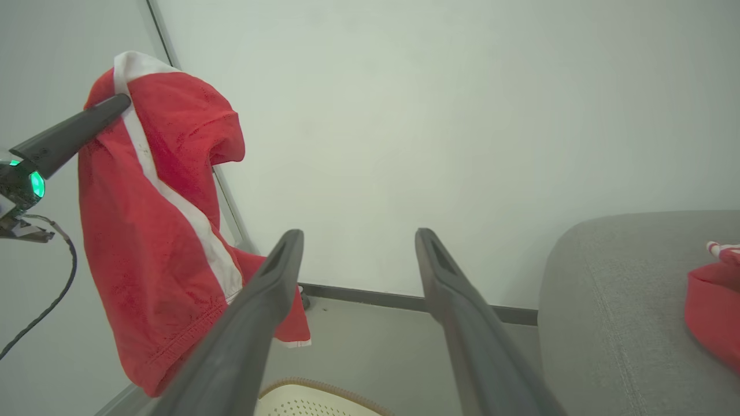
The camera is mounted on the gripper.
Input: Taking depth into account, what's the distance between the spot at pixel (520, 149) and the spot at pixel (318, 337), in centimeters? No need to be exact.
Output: Approx. 69 centimetres
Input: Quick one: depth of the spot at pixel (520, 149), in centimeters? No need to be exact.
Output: Approx. 53 centimetres
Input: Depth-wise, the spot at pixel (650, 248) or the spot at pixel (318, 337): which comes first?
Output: The spot at pixel (650, 248)
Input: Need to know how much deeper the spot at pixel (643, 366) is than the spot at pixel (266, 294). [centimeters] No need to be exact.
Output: Approx. 16 centimetres
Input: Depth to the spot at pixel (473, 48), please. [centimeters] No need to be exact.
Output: Approx. 48 centimetres
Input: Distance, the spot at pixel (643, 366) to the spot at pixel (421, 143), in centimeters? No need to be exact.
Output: Approx. 49 centimetres
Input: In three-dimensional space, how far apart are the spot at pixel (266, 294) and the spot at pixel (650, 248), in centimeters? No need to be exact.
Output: Approx. 47 centimetres
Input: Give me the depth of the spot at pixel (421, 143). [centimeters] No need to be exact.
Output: Approx. 60 centimetres
